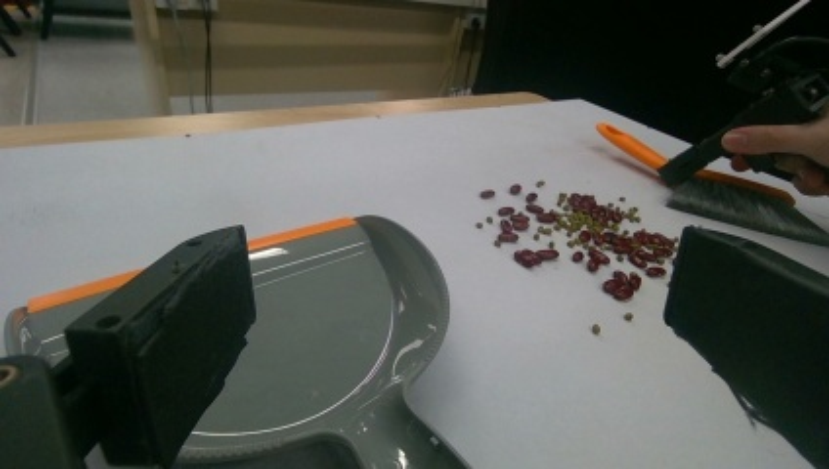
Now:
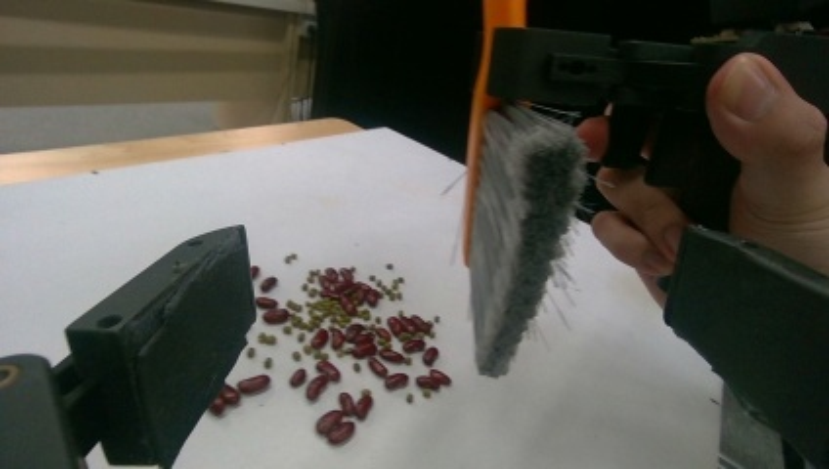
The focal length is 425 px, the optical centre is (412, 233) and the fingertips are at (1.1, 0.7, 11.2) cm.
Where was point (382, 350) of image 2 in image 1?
[636, 251]
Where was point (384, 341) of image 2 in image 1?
[636, 246]
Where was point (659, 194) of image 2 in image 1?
out of view
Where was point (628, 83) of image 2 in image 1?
out of view
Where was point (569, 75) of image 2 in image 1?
out of view
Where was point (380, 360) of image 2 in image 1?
[636, 257]
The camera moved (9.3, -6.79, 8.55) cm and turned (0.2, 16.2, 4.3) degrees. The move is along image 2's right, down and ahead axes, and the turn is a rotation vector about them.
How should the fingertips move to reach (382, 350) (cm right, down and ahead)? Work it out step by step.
Match in image 1: (636, 251)
Lens distortion: small
Without the rotation = (636, 251) rotated by (-0.2, -16.2, -4.3) degrees = (500, 240)
Disparity in x = 500 − 382 = 118 px
Pixels from centre = 500 − 412 = 88 px
Depth = (focal length × move right − pixels from centre × move ahead) ÷ disparity = (425 × 9.3 − 88 × 8.55) ÷ 118 = (3952.5 − 752.4) ÷ 118 = 3200.1 ÷ 118 = 27.1 cm
Right of the camera = (x − centre x) × depth ÷ focal length = (382 − 412) × 27.1 ÷ 425 = -1.9 cm
Down from the camera = (y − centre y) × depth ÷ focal length = (350 − 233) × 27.1 ÷ 425 = 7.5 cm
Offset = (right, down, depth) − fingertips = (-1.9, 7.5, 27.1) − (1.1, 0.7, 11.2) = (-3.0, 6.8, 15.9) cm
If I closed now, would that point be between the fingertips? no
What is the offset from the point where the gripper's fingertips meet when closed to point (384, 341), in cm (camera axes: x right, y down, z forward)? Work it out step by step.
Match in image 1: (636, 246)
Lens distortion: small
Without the rotation = (636, 246) rotated by (-0.2, -16.2, -4.3) degrees = (500, 235)
Disparity in x = 500 − 384 = 116 px
Pixels from centre = 500 − 412 = 88 px
Depth = (focal length × move right − pixels from centre × move ahead) ÷ disparity = (425 × 9.3 − 88 × 8.55) ÷ 116 = (3952.5 − 752.4) ÷ 116 = 3200.1 ÷ 116 = 27.6 cm
Right of the camera = (x − centre x) × depth ÷ focal length = (384 − 412) × 27.6 ÷ 425 = -1.8 cm
Down from the camera = (y − centre y) × depth ÷ focal length = (341 − 233) × 27.6 ÷ 425 = 7.0 cm
Offset = (right, down, depth) − fingertips = (-1.8, 7.0, 27.6) − (1.1, 0.7, 11.2) = (-2.9, 6.3, 16.4) cm
If I closed now, would that point be between the fingertips? no
